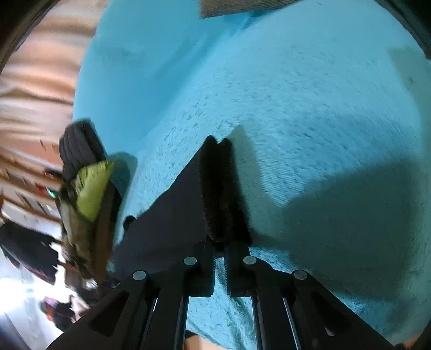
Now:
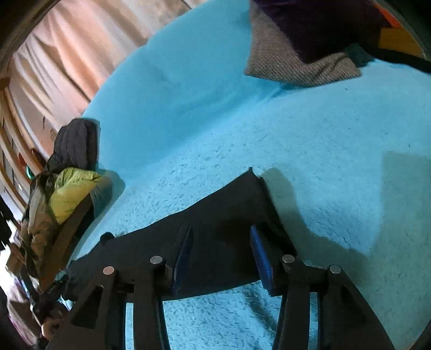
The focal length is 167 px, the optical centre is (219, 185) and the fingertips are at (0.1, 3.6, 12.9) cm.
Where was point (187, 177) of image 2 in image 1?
[176, 142]
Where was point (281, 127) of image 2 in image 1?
[249, 66]
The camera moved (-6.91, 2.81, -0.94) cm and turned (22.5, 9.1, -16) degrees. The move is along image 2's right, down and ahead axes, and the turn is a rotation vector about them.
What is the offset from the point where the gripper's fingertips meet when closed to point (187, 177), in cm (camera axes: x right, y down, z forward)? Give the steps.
Match in image 1: (176, 142)
Lens distortion: small
Corrected for the turn = (176, 142) rotated by (-22.5, -9.1, 16) degrees = (153, 193)
Parallax in x = 153 - 187 = -34 px
Pixels from centre = 153 - 219 = -66 px
Depth = (focal length · move right - pixels from centre · move ahead) / parallax = (167 · (-6.91) - (-66) · (-0.94)) / (-34) = (-1153.97 - 62.04) / (-34) = -1216.01 / (-34) = 35.8 cm
Right of the camera ≈ -7.0 cm
Down from the camera ≈ -1.7 cm
Offset = (right, down, depth) - fingertips = (-7.0, -1.7, 35.8) - (0.1, 3.6, 12.9) = (-7.1, -5.3, 22.9) cm
Between the fingers? no
